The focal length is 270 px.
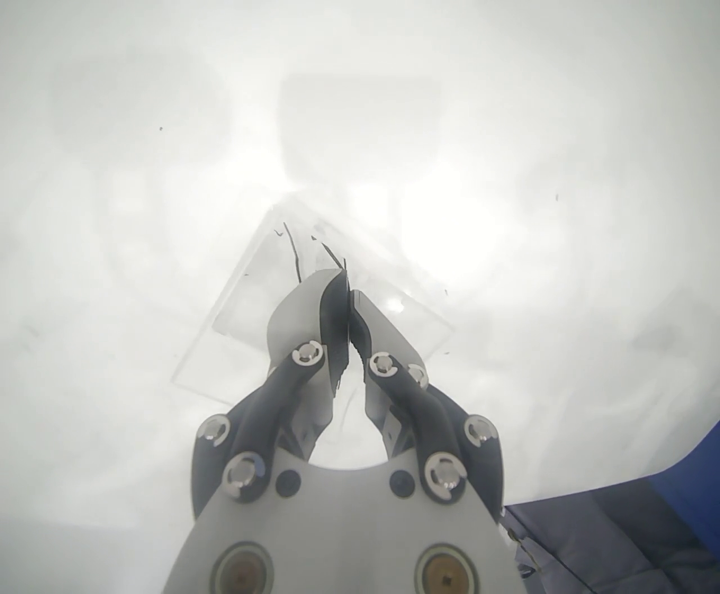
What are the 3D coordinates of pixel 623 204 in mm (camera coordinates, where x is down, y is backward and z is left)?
(-56, -151, -166)

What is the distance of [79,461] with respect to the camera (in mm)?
202

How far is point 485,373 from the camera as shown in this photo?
0.660ft

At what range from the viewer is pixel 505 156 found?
134 millimetres

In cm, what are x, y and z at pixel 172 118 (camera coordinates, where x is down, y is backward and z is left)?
(-7.9, -11.5, 7.9)

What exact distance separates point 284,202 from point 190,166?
4.6 centimetres

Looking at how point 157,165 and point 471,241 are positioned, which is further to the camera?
point 471,241

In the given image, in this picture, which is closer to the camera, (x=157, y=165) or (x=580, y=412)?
(x=157, y=165)

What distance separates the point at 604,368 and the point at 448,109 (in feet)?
0.797

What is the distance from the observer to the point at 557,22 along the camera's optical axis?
10.9 centimetres

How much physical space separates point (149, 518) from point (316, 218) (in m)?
0.326

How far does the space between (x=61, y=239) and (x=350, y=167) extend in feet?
0.509

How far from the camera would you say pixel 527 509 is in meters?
0.509

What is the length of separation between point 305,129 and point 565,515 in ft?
2.459

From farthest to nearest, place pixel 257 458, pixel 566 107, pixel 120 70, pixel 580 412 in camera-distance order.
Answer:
1. pixel 580 412
2. pixel 566 107
3. pixel 120 70
4. pixel 257 458

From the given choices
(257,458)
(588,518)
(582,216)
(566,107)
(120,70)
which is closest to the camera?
(257,458)

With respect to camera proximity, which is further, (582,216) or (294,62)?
(582,216)

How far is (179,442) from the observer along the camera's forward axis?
20.1cm

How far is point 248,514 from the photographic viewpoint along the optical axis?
2.42 inches

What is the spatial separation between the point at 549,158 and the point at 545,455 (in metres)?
0.287

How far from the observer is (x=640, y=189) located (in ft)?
0.487

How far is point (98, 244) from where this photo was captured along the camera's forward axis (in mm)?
134

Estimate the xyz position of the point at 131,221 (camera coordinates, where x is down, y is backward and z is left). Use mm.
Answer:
(-38, -131, 110)
